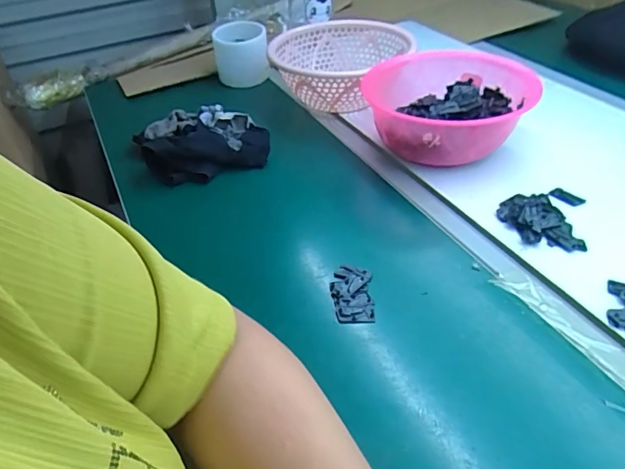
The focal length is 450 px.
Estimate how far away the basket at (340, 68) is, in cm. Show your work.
Opposite edges: (267, 49), (416, 49)
Physical span: about 21.9 cm
Apparent span = 416 - 267 = 149 px
Distance = focal length * physical span / apparent span = 450 * 21.9 / 149 = 66.1 cm
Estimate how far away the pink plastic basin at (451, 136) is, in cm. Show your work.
Opposite edges: (360, 91), (542, 91)
Physical span: about 22.2 cm
Apparent span = 542 - 360 = 182 px
Distance = focal length * physical span / apparent span = 450 * 22.2 / 182 = 54.9 cm
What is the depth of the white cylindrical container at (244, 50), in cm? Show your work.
Opposite edges: (240, 20), (240, 88)
Physical span: about 11.4 cm
Apparent span = 88 - 20 = 68 px
Distance = focal length * physical span / apparent span = 450 * 11.4 / 68 = 75.4 cm
